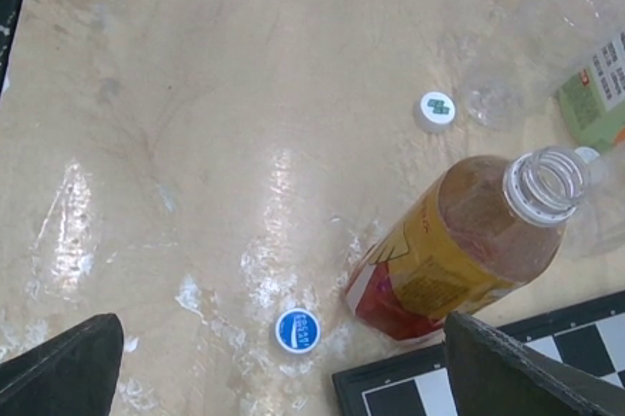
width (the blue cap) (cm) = 2.9
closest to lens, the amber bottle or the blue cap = amber bottle
